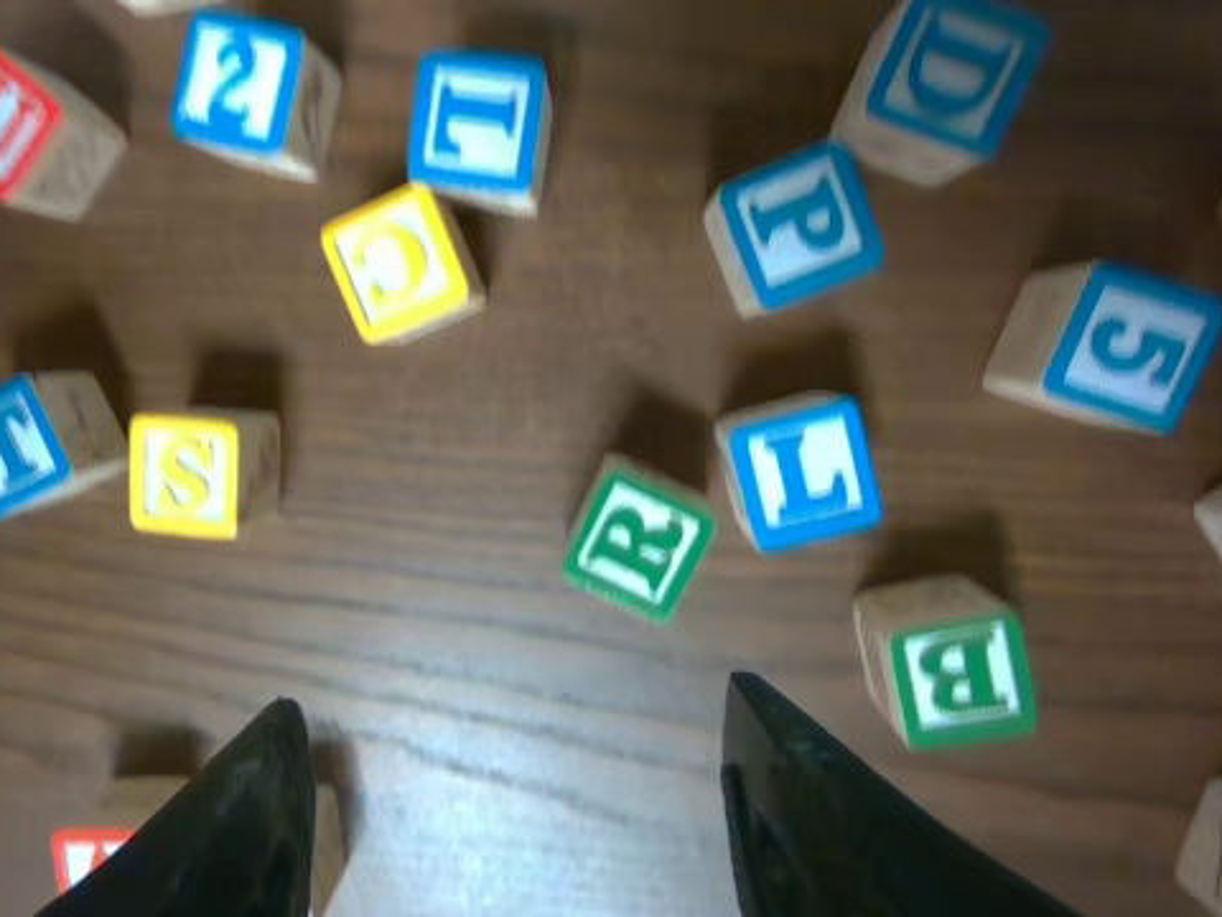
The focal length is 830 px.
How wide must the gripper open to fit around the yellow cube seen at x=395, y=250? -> 0.032 metres
